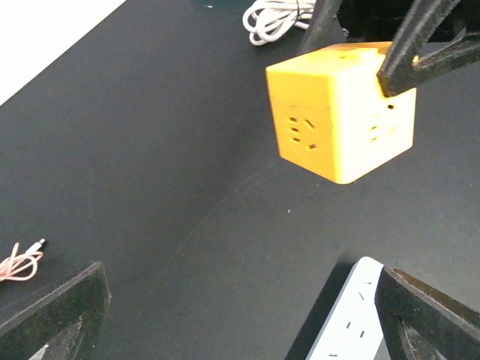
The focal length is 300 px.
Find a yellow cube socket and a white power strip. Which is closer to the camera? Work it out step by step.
Yellow cube socket: at (339, 129), depth ≈ 14.2 cm
White power strip: at (350, 335), depth ≈ 25.1 cm
Depths: 14.2 < 25.1
Closer to the camera: yellow cube socket
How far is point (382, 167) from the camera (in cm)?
34.9
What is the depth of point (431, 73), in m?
0.144
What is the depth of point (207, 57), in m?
0.449
